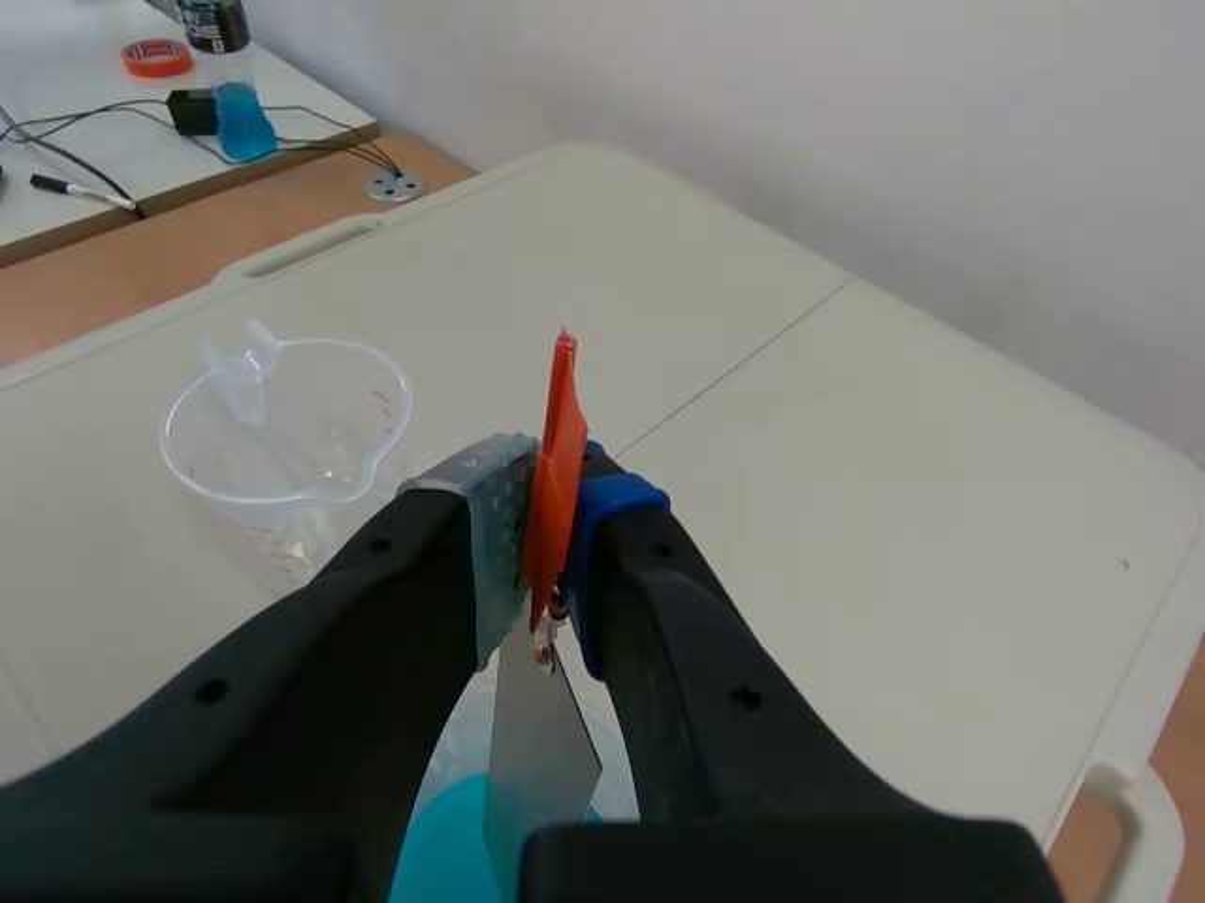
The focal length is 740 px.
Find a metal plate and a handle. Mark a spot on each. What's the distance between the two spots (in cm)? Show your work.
Metal plate: at (386, 187), depth ≈ 96.3 cm
Handle: at (332, 236), depth ≈ 52.8 cm
Difference across the image ≈ 21.2 cm
Depth difference = 96.3 - 52.8 = 43.5 cm
Total distance = √(difference across the image² + depth difference²) = √(21.2² + 43.5²) = 48.4 cm
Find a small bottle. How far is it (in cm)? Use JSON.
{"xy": [223, 32], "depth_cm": 84.6}
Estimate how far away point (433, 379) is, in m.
0.44
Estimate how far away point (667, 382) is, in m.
0.45
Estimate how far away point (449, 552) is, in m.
0.10
